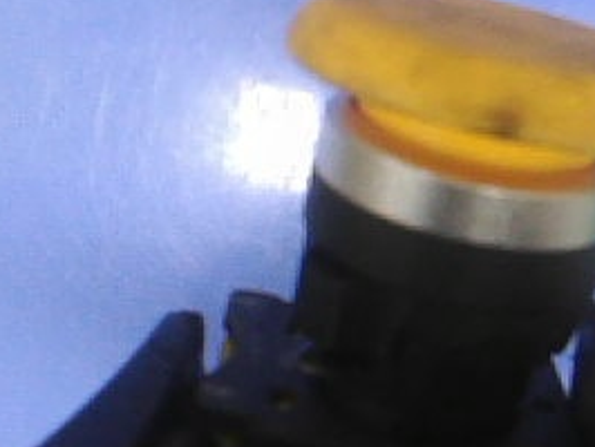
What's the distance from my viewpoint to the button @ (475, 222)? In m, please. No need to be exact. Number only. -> 0.10
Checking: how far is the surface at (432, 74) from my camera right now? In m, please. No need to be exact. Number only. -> 0.10
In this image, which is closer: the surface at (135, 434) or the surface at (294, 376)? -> surface at (135, 434)
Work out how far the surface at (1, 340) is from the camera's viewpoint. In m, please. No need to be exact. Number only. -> 0.25
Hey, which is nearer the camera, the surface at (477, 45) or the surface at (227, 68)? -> surface at (477, 45)
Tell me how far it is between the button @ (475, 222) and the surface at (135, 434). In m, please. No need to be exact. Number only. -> 0.04
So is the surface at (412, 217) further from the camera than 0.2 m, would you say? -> No
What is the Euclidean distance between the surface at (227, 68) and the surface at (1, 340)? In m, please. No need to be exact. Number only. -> 0.08
